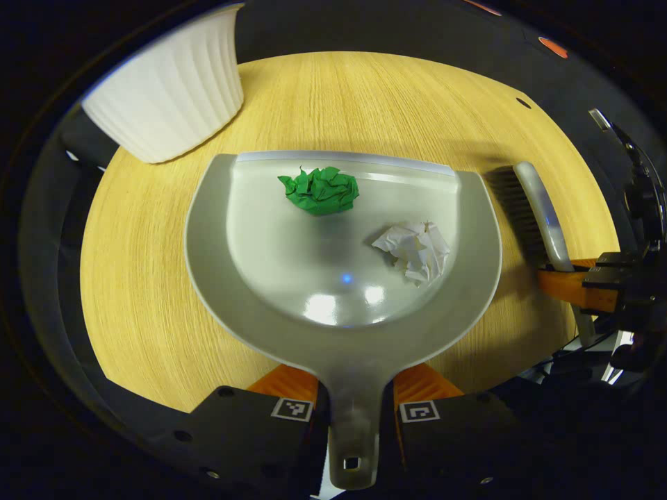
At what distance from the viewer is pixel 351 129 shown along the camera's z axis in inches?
7.57

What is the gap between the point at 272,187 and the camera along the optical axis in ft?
0.506

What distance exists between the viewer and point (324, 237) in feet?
0.496

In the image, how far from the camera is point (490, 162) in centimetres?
19.1

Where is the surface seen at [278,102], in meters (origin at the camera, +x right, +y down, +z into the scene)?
(-0.069, -0.195, 0.200)

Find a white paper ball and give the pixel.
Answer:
(417, 249)

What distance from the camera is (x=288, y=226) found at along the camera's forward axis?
152 millimetres

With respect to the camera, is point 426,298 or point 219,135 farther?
point 219,135

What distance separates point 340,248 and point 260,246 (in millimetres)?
55

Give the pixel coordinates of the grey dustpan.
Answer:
(299, 292)

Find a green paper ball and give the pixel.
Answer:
[321,190]

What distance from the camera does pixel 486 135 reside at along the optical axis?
0.201 m

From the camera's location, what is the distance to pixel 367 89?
205 millimetres

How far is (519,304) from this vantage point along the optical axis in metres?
0.154

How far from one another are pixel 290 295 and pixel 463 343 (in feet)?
0.481

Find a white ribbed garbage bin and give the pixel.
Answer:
(167, 90)

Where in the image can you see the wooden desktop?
(139,278)

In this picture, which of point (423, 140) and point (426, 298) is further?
point (423, 140)

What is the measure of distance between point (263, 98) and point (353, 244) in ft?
0.781

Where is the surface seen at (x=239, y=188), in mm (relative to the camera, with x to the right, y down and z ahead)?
(-73, -53, 154)

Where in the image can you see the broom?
(535, 214)

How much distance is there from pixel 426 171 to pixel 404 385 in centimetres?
15.9
